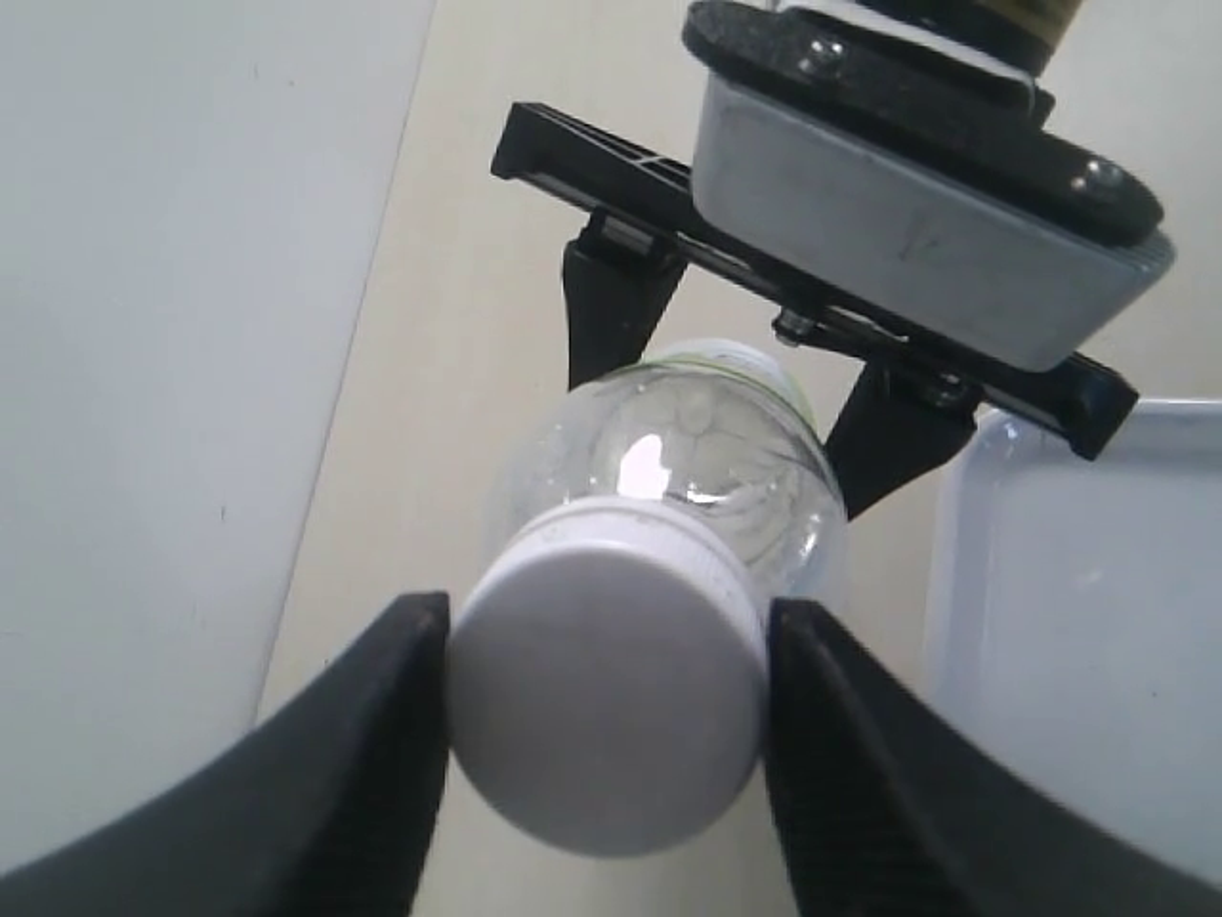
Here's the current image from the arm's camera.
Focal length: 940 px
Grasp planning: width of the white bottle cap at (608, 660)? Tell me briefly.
To fit around the white bottle cap at (608, 660), the fingers should spread 35 millimetres.
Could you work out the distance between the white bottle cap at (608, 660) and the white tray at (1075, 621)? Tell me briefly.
The white bottle cap at (608, 660) and the white tray at (1075, 621) are 235 millimetres apart.
